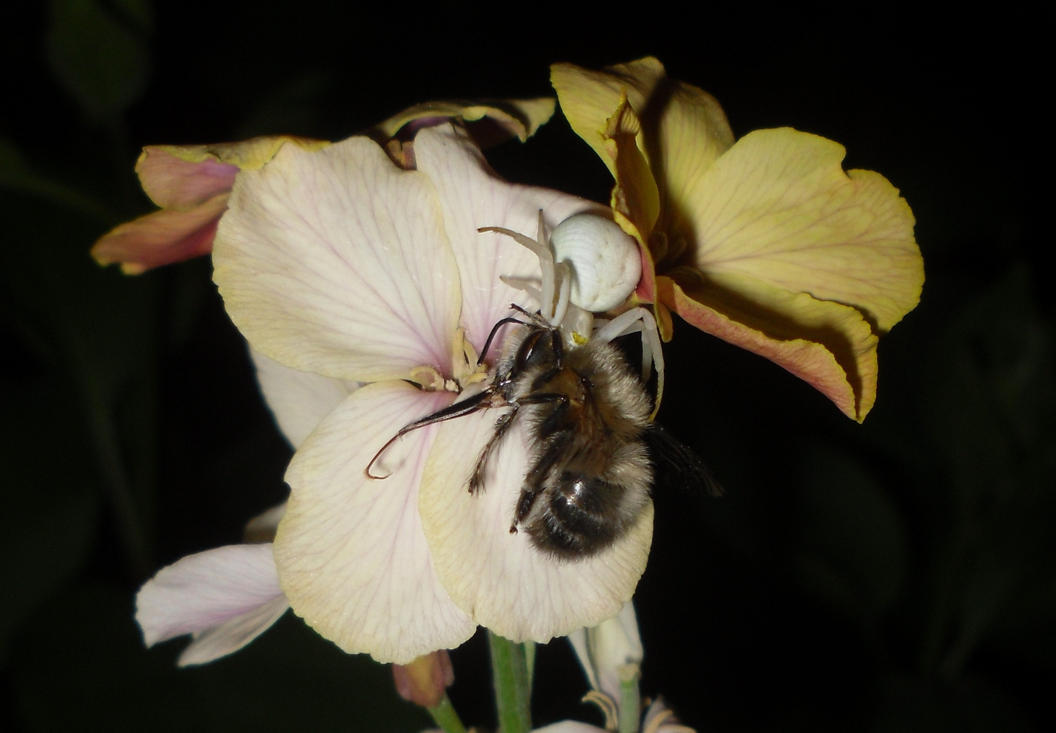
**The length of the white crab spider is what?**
~1.2 cm

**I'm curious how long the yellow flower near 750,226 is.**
~2.6 cm

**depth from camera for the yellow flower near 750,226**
~8.5 cm

